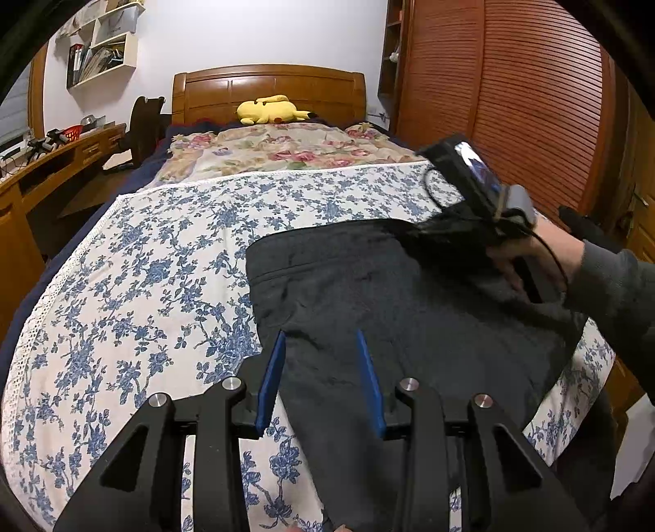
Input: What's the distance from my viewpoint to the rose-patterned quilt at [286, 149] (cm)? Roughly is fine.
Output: 101 cm
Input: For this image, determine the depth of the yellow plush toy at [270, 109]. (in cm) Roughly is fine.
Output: 129 cm
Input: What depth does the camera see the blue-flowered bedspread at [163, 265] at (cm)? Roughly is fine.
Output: 34 cm
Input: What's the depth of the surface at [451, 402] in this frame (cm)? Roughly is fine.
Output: 7 cm
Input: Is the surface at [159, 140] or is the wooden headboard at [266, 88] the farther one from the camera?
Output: the wooden headboard at [266, 88]
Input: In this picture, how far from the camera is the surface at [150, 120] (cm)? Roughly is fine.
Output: 86 cm
